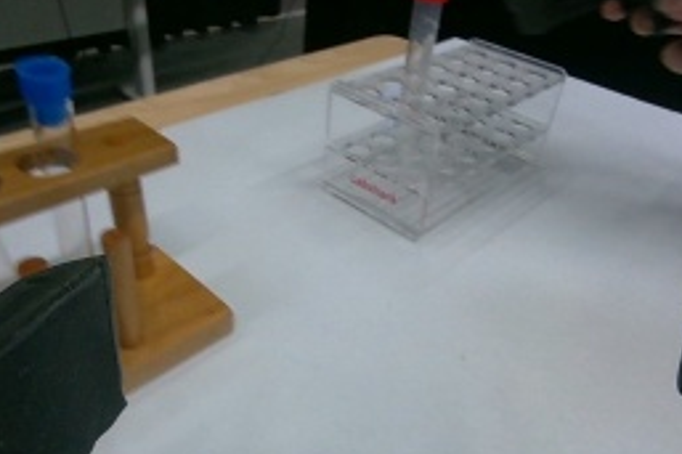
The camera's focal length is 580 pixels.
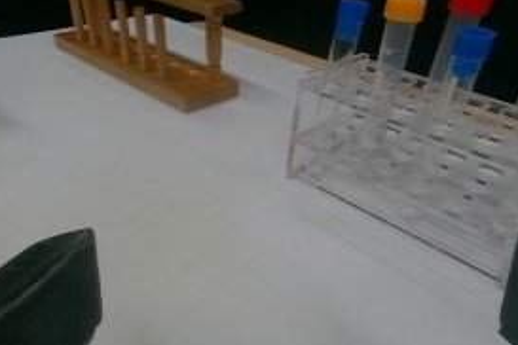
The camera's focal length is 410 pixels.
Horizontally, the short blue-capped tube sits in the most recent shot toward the right.
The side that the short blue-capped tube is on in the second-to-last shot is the left.
